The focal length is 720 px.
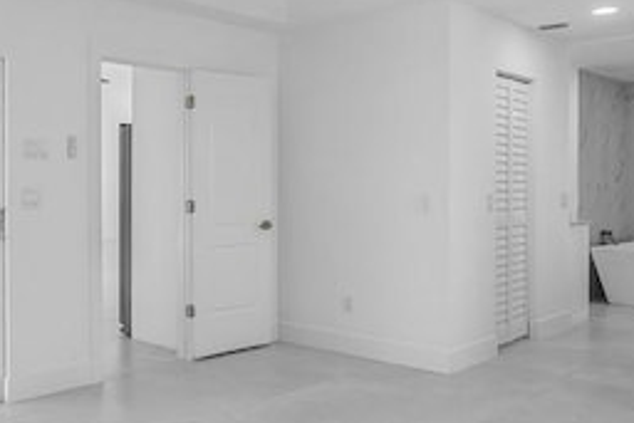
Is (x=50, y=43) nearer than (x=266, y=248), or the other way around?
(x=50, y=43)

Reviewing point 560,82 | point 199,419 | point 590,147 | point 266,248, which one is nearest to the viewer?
point 199,419

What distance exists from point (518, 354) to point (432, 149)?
1.74 meters

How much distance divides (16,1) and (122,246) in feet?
8.87

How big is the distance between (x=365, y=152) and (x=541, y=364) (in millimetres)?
1918

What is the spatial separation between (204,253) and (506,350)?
243 cm

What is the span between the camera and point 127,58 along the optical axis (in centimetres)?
470

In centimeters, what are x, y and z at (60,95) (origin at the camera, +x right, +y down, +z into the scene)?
(-159, -73, 426)

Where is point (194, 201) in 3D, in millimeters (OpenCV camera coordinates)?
(-927, -76, 5290)

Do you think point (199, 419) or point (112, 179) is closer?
point (199, 419)

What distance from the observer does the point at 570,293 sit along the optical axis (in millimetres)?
7170

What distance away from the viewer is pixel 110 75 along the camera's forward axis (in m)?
7.91

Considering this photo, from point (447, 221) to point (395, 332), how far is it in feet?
2.92

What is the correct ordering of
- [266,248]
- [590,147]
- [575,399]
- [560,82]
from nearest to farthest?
[575,399] < [266,248] < [560,82] < [590,147]

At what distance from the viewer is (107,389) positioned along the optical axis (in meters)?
4.42

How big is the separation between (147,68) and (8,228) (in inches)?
67.3

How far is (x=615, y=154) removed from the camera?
9514 mm

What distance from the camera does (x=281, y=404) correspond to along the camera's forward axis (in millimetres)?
4333

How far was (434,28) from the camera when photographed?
5.23 metres

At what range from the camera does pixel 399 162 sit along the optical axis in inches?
213

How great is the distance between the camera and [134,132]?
575cm

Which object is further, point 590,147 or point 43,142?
point 590,147

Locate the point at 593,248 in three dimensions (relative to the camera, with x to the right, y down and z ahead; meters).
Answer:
(2.81, 0.38, 8.61)
